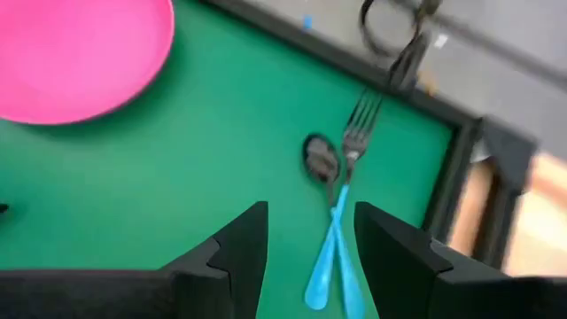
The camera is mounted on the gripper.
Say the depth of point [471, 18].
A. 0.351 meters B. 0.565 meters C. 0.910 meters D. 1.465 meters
A
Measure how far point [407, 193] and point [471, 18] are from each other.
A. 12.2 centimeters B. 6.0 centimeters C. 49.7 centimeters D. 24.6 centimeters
D
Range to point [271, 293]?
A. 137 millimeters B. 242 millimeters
B
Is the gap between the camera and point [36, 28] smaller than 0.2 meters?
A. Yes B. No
B
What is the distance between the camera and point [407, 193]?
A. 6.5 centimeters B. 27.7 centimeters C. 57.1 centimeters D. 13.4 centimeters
B
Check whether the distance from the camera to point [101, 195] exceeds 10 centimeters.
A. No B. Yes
B
